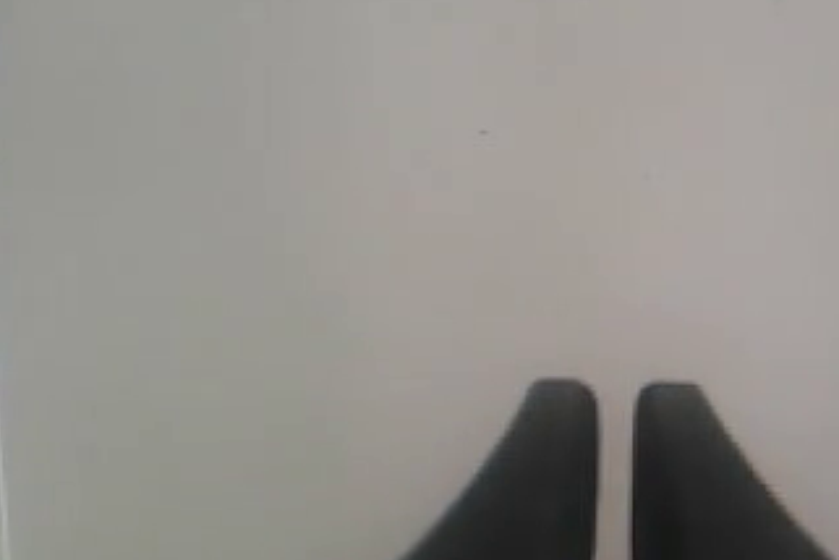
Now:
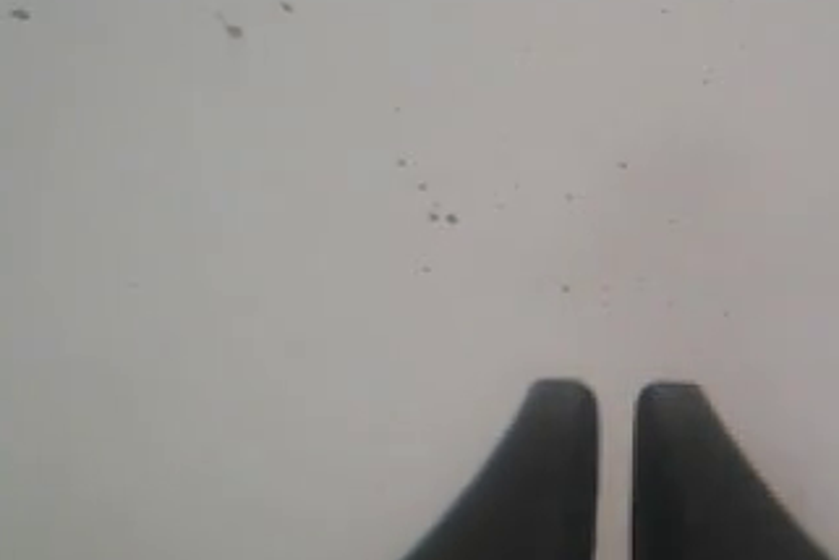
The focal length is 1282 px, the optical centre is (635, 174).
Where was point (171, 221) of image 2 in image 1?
[716, 161]
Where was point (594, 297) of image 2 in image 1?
out of view
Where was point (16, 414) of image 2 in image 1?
[578, 330]
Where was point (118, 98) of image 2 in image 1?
[673, 42]
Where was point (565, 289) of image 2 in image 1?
out of view
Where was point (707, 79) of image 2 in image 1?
out of view
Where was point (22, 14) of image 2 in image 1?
out of view
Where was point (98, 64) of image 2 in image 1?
[656, 10]
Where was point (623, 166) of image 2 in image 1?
out of view
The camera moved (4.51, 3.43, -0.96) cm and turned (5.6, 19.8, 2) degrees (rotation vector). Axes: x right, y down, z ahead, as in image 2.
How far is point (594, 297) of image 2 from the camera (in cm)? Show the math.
Same point in image 1: out of view, so can't triangulate
Estimated depth ≈ 65.7 cm
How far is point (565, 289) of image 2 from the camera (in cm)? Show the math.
Same point in image 1: out of view, so can't triangulate
Estimated depth ≈ 65.3 cm
